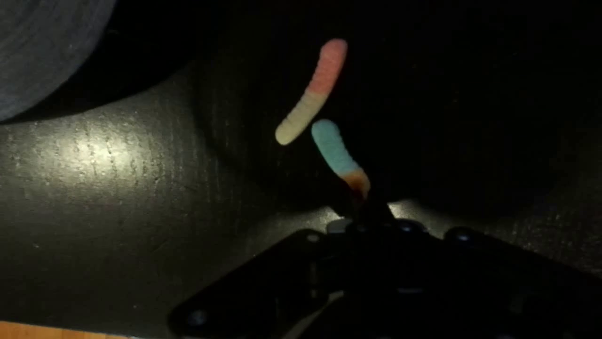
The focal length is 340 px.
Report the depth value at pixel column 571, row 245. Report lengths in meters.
0.188

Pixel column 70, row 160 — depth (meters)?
0.173

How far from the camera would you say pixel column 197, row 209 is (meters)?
0.180

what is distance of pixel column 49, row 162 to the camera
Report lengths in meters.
0.173

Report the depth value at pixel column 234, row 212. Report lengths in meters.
0.181

